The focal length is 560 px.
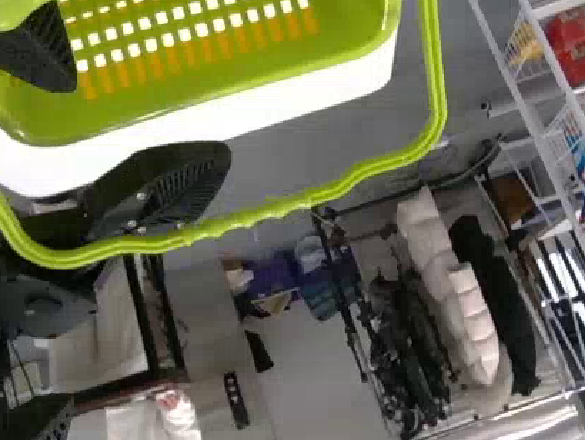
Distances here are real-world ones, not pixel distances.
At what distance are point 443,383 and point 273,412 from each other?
6.840ft

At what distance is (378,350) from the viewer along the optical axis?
3150 mm

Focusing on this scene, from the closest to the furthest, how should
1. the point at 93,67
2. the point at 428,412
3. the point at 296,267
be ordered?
1. the point at 93,67
2. the point at 428,412
3. the point at 296,267

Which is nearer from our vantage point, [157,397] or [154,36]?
[154,36]

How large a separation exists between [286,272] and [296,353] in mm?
1003

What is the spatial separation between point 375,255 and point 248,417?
4.531ft

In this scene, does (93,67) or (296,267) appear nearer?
(93,67)

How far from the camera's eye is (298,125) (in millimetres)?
2589

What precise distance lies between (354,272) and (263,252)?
727 mm

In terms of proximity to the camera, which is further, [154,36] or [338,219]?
[338,219]

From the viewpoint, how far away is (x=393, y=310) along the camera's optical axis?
308.6 cm

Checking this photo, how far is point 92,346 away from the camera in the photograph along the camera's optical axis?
216.7cm

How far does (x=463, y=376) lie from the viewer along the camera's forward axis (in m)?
3.423

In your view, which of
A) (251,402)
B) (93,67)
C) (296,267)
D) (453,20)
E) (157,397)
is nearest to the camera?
(93,67)

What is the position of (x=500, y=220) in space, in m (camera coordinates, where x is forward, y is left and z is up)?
(3.856, -1.441, -0.007)

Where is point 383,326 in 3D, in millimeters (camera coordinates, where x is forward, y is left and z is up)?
(3140, -513, -603)

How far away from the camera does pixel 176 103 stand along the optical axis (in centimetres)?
38.0

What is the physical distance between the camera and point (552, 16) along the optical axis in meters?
1.493

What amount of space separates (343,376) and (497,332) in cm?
196.9

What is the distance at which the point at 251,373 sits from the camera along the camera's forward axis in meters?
3.778

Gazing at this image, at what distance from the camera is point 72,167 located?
85.7cm

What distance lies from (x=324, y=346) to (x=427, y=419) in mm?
1945

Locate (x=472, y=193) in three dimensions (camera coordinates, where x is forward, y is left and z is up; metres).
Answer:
(3.947, -1.278, 0.184)
